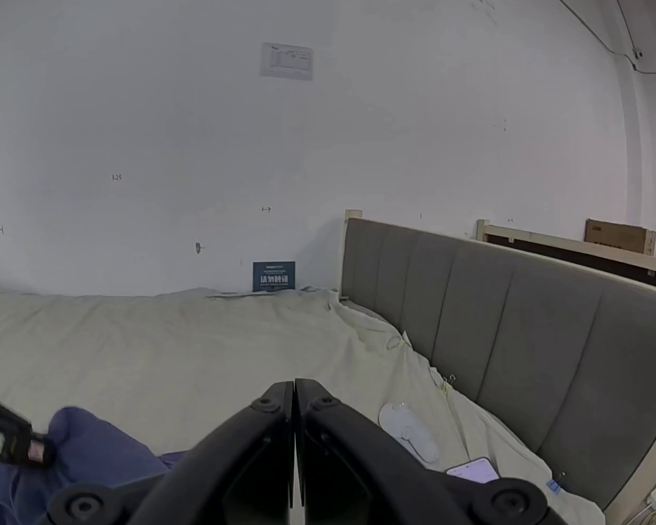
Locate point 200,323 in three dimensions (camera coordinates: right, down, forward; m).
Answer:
(-0.367, 0.180, 0.802)

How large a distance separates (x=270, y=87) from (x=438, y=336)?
3.530ft

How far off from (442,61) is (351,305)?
4.388ft

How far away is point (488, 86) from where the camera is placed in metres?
1.398

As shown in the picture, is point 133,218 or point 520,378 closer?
point 520,378

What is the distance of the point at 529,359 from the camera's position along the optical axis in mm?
386

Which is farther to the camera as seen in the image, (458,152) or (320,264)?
(458,152)

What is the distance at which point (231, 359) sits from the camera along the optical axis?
63.1 centimetres

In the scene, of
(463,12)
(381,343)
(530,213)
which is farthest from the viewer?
(530,213)

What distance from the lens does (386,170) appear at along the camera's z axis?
1.294 metres

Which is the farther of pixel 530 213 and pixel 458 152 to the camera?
pixel 530 213

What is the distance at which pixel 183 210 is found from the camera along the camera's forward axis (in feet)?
3.447

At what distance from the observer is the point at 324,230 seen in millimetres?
1256

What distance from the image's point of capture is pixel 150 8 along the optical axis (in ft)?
2.613

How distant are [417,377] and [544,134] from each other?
203.5 centimetres

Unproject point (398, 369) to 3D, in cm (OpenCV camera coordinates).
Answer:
(15.3, 23.0, 60.9)

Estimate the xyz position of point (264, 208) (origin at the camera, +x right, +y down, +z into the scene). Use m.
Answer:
(-0.253, -0.213, 1.155)

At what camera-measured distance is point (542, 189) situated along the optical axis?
1.708 metres

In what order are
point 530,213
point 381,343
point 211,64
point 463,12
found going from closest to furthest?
point 381,343 → point 211,64 → point 463,12 → point 530,213

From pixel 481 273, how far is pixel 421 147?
1.014 metres

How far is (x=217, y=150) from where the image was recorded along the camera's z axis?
1047 mm

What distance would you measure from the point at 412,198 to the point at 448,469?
1.198 m

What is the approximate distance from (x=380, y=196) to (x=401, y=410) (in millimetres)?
1015
